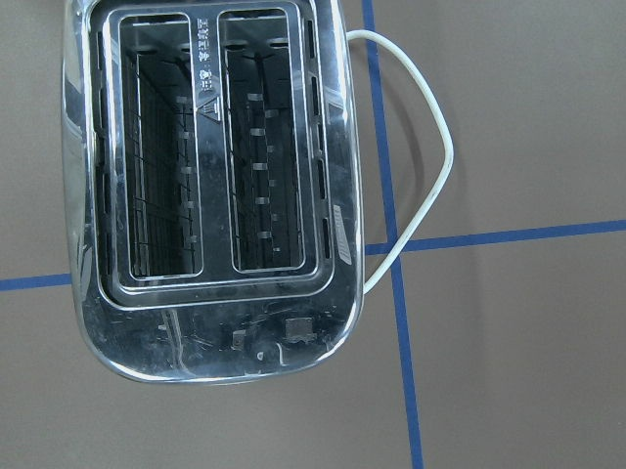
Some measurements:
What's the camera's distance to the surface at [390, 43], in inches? 16.5
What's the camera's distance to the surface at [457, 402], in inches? 16.4
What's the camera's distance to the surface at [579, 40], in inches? 17.4
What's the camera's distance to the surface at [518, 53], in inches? 17.3
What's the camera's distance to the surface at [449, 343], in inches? 16.6
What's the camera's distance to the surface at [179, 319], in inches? 9.2
